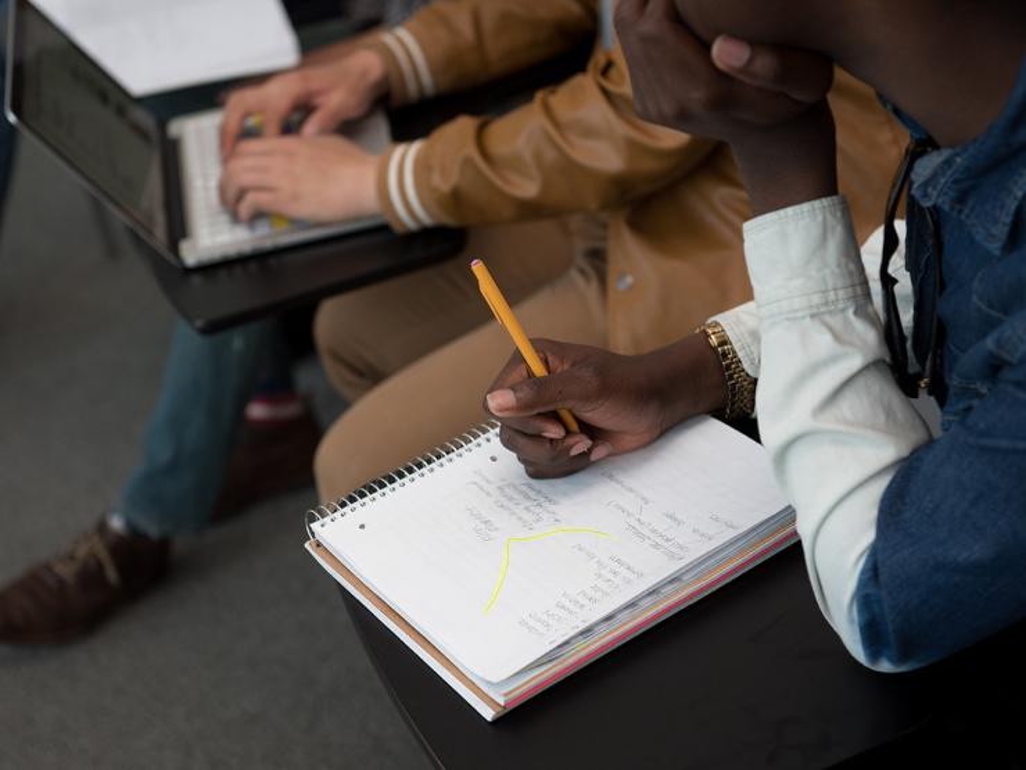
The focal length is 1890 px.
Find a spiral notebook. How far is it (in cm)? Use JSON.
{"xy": [548, 551], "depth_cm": 108.1}
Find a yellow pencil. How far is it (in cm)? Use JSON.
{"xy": [516, 332], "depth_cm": 112.6}
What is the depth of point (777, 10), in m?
0.921
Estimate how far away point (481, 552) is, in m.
1.088
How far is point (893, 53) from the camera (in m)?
0.921
